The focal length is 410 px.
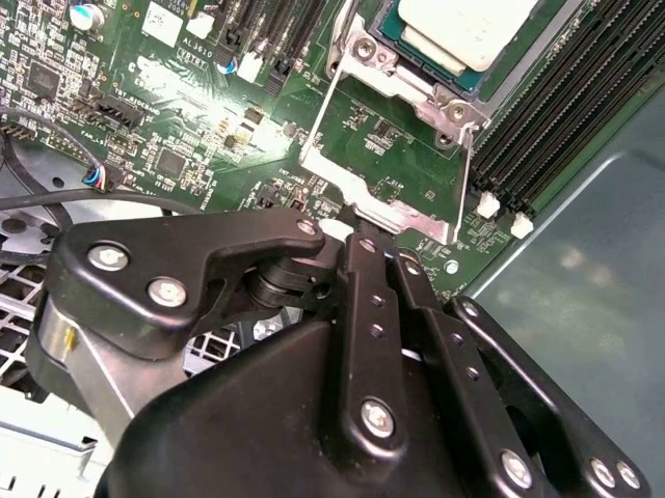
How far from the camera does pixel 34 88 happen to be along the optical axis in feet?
0.56

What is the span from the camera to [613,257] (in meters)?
0.16

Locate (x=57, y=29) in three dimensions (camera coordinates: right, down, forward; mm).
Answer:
(-107, -85, 160)

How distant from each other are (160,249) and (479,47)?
139 millimetres

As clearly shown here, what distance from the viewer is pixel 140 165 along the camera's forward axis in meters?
0.19

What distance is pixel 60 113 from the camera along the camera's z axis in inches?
6.97

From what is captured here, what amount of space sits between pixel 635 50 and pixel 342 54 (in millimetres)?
115

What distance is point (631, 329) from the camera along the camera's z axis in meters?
0.14

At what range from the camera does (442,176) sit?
0.627ft

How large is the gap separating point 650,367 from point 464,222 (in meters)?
0.10

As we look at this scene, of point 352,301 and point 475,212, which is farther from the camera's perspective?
point 475,212

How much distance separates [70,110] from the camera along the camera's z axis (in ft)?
0.58

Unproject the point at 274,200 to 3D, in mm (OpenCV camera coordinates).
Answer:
(-27, -22, 198)

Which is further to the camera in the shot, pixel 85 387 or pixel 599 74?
pixel 599 74

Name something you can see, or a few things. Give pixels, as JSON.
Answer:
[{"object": "cpu cover", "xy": [400, 214]}]

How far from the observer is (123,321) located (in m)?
0.07

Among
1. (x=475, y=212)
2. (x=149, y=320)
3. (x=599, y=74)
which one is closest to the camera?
(x=149, y=320)
